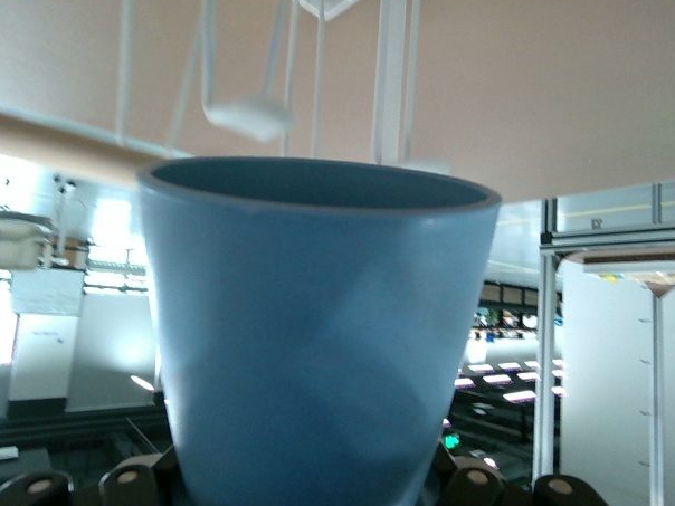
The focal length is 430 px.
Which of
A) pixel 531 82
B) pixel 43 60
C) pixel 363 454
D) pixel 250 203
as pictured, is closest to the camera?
pixel 250 203

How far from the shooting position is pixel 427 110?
0.436 meters

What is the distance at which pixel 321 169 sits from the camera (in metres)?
0.133

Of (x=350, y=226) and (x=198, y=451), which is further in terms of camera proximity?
(x=198, y=451)

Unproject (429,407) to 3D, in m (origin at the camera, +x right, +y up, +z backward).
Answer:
(0.021, -0.035, -0.098)

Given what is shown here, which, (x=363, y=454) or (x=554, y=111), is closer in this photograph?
(x=363, y=454)

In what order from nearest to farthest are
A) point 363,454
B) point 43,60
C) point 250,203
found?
point 250,203, point 363,454, point 43,60

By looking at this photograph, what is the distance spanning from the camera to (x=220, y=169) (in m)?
0.120

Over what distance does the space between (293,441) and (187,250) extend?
0.044 metres

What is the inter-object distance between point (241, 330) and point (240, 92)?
368mm

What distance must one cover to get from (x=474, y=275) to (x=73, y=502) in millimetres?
105

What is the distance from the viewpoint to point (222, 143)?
0.628 m

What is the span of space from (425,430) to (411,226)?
54mm

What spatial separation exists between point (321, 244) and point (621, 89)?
15.88 inches

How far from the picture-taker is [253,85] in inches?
15.41

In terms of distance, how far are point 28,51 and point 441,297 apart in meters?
0.449

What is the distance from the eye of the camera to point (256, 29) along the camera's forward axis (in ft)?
1.020

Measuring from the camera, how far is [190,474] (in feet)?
0.345

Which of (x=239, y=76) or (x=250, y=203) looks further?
(x=239, y=76)

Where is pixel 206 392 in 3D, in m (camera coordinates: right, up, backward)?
(-0.028, -0.030, -0.091)

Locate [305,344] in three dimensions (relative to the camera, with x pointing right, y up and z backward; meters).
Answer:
(-0.006, -0.017, -0.080)

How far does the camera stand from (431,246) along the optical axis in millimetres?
78

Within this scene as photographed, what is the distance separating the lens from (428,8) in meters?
0.279
